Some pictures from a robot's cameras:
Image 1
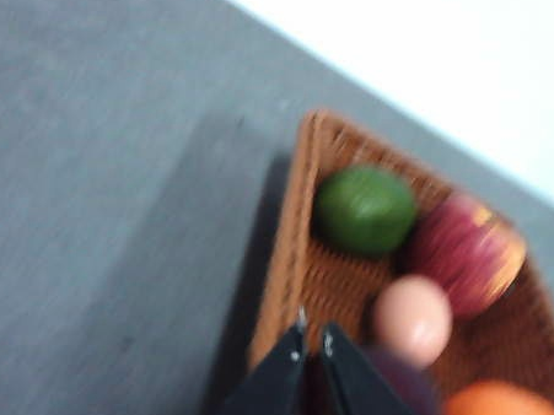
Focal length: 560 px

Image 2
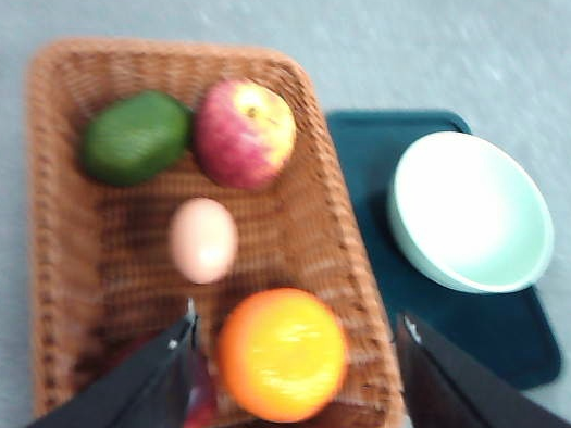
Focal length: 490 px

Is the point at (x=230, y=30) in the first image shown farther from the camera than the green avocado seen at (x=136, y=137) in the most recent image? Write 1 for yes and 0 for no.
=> 1
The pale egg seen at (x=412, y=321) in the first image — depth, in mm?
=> 296 millimeters.
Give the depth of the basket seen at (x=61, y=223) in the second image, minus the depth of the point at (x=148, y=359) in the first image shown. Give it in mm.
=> 40 millimeters.
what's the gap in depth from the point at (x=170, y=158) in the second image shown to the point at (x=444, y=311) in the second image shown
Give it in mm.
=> 60 millimeters.
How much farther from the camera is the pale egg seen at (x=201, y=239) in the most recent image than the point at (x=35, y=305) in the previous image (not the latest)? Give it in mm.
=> 77 millimeters.
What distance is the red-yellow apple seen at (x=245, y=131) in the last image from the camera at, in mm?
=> 331 millimeters.
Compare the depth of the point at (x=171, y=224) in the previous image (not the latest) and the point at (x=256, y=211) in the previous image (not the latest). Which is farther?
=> The point at (x=256, y=211) in the previous image (not the latest).
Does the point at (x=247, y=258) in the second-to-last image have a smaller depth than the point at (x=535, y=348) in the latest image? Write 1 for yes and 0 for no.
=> 1
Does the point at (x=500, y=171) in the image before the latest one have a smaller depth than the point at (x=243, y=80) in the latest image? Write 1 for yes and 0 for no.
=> 0
